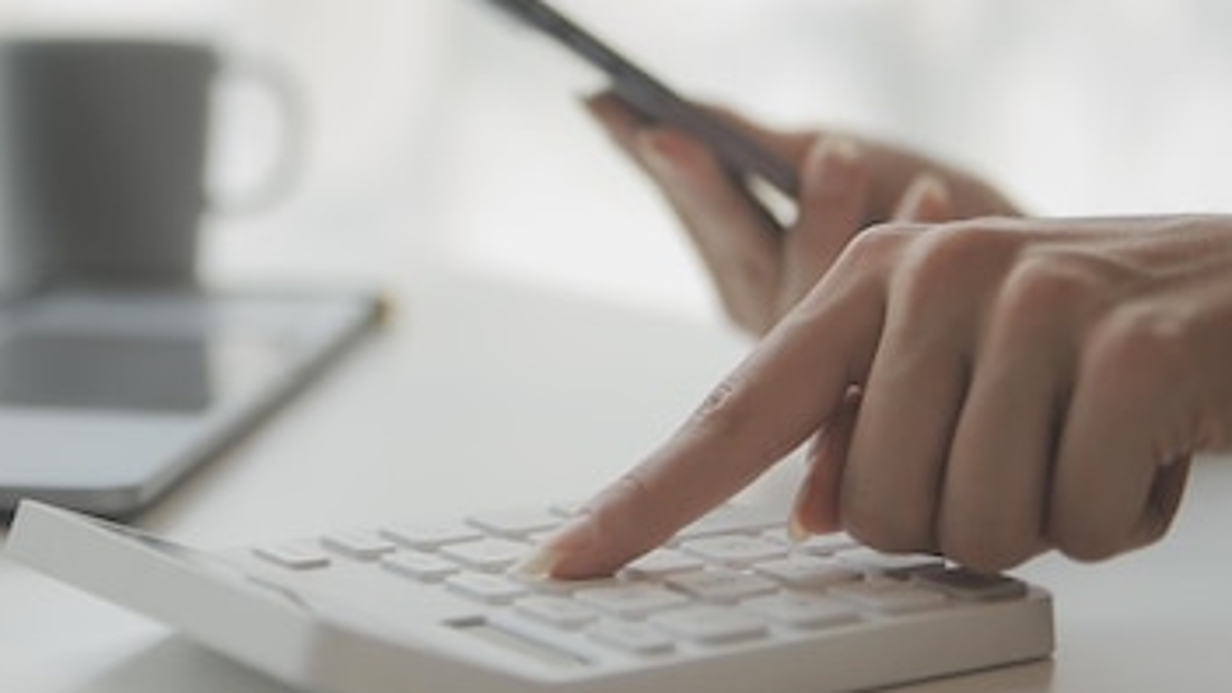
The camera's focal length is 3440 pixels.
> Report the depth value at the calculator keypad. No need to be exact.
62 cm.
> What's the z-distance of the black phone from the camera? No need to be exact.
78 cm.
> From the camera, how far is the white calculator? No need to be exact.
60 cm.
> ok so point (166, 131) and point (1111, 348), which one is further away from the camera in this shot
Point (166, 131).
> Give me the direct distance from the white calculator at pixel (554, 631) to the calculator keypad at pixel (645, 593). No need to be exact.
3 cm.
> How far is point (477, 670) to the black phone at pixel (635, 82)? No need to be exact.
23 cm.
